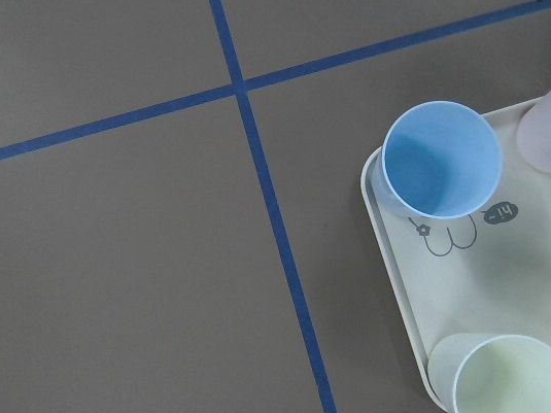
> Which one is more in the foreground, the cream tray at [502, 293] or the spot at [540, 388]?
The spot at [540, 388].
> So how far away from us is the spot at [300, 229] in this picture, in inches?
15.4 in.
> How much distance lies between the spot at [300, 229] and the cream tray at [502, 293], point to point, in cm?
16.7 cm.
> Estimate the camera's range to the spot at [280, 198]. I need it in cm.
39.4 cm.
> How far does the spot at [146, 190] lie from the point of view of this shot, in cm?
39.3 cm.
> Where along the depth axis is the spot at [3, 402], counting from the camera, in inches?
14.6 in.
